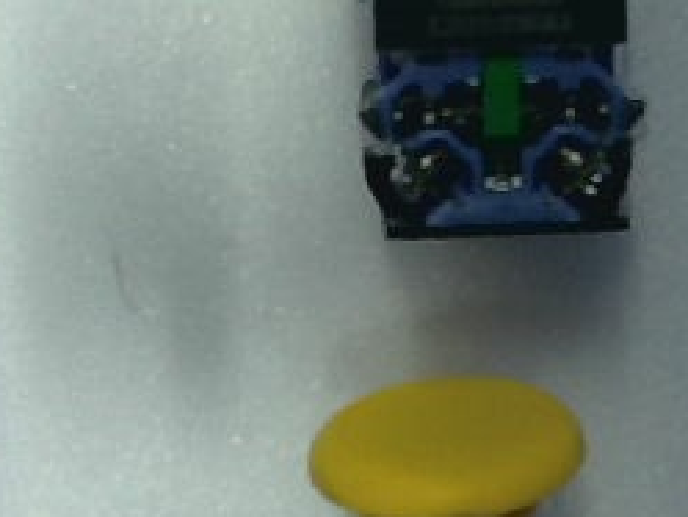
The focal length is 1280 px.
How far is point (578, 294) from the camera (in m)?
0.20
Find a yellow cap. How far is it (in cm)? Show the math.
Pixel: (437, 454)
Edges: (310, 466), (583, 445)
Size in pixels = √((583 − 310)² + (466 − 445)²) = 274 px
Physical size ≈ 3.8 cm
Depth = focal length × physical size ÷ size in pixels = 1280 × 3.8 ÷ 274 = 17.8 cm
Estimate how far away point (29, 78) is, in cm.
19.3
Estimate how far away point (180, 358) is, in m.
0.20
